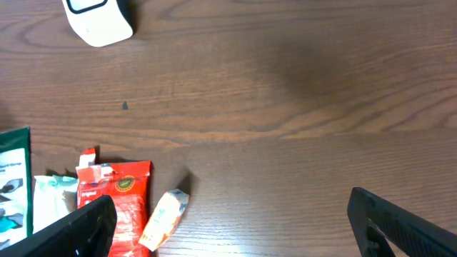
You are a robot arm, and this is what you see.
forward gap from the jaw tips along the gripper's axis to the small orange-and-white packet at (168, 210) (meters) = 0.16
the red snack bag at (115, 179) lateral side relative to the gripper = left
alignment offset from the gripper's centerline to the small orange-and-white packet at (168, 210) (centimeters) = 8 left; 15 down
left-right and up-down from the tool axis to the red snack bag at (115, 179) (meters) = 0.17 left; 0.15 down
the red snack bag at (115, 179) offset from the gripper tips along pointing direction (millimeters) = 215
